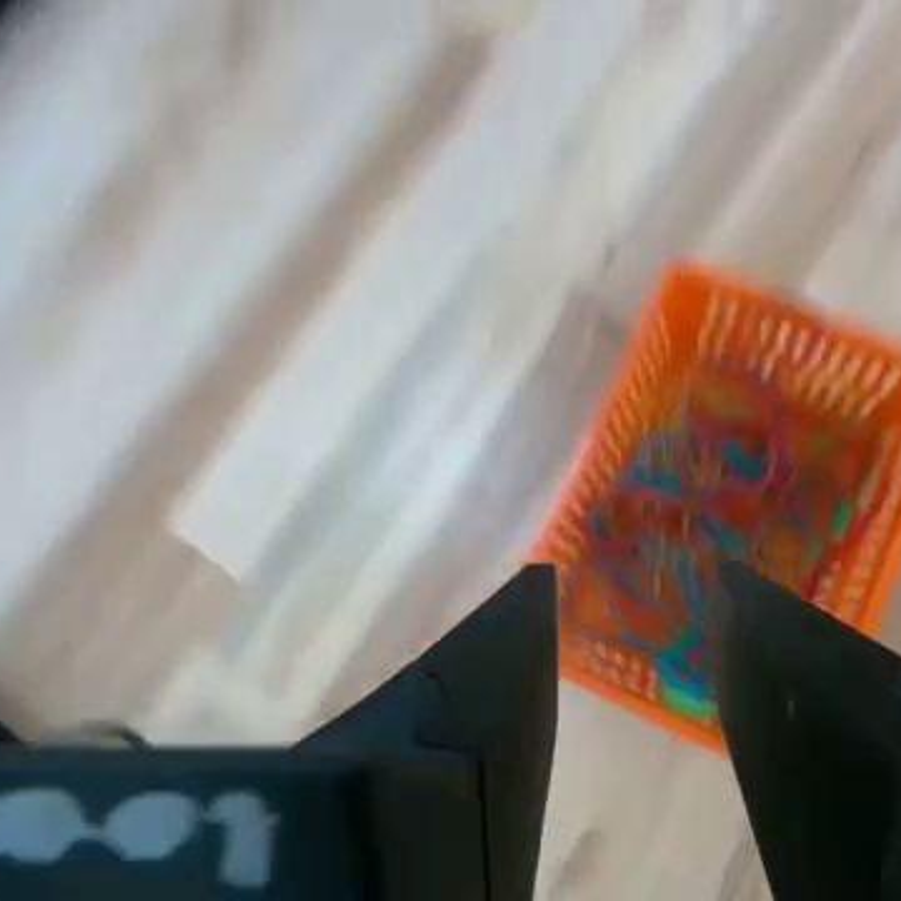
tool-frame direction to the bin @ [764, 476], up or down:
Down.
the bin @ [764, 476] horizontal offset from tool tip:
Right 6.4 cm.
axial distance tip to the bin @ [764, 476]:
18.8 cm.
